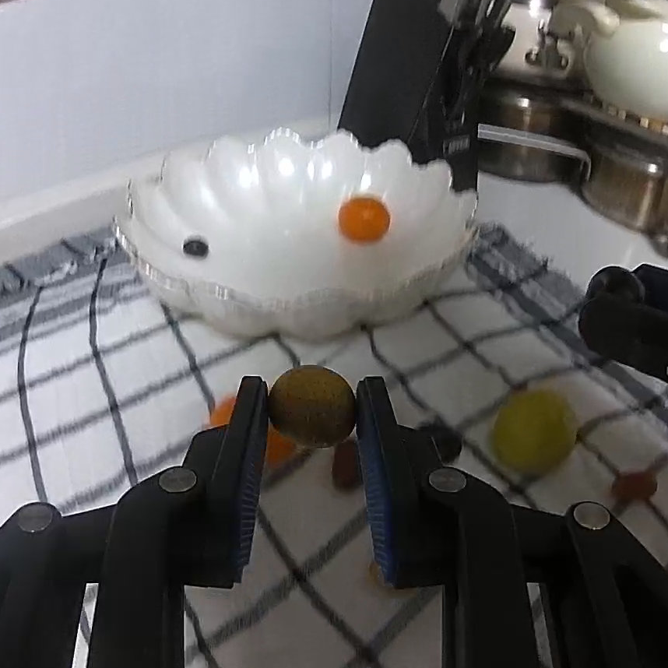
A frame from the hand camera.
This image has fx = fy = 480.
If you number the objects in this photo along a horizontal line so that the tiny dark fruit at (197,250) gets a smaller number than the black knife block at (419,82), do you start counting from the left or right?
left
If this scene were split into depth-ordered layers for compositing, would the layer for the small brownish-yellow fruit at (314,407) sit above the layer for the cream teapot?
yes
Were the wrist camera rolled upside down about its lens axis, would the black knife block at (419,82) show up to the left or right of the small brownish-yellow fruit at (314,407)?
left
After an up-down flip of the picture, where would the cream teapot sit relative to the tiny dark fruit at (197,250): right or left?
right
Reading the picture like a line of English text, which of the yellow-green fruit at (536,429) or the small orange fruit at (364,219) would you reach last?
the yellow-green fruit
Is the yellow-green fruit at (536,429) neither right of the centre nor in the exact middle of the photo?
no
